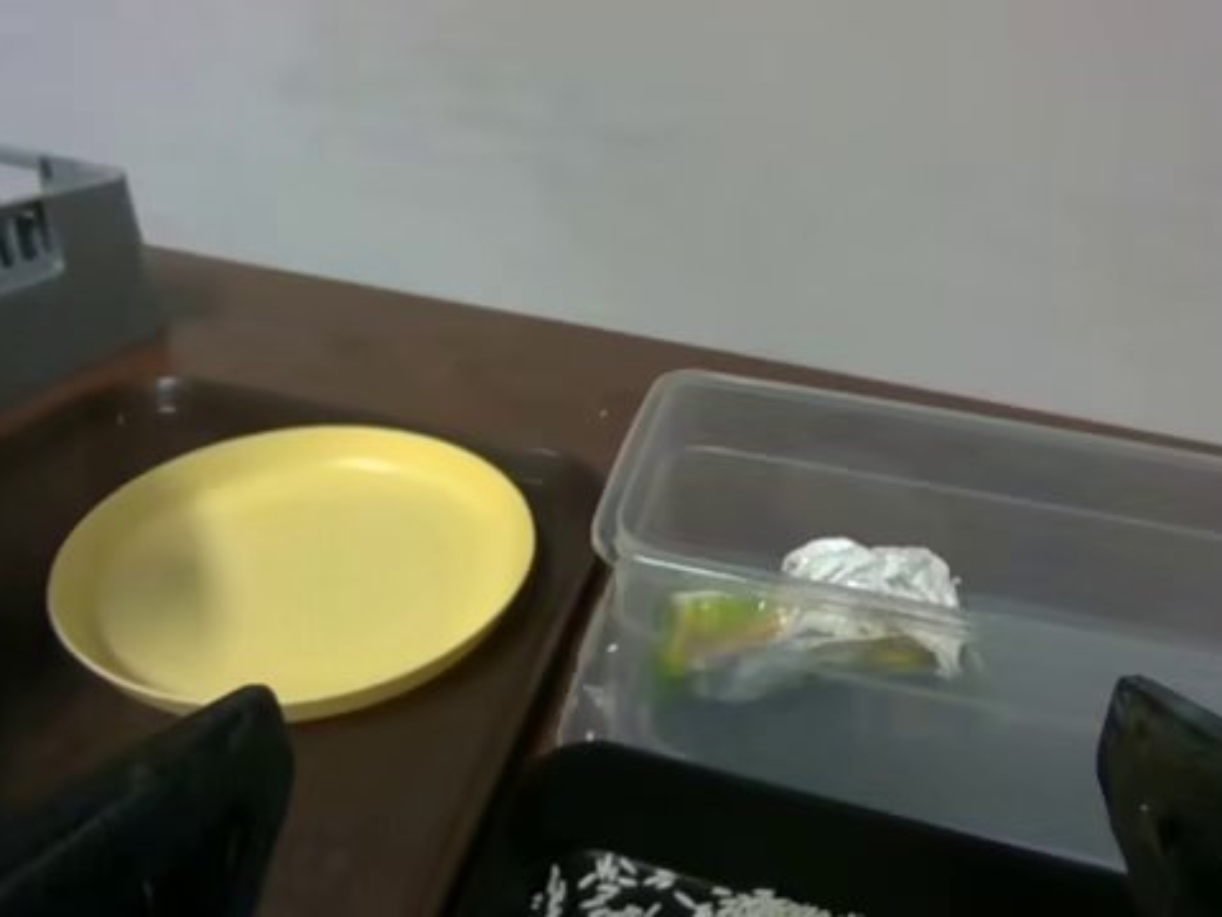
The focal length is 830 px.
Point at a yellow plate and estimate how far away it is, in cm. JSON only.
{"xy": [304, 564], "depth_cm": 35.9}
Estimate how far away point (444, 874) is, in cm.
24.9
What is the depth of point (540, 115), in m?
0.57
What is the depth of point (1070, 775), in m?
0.26
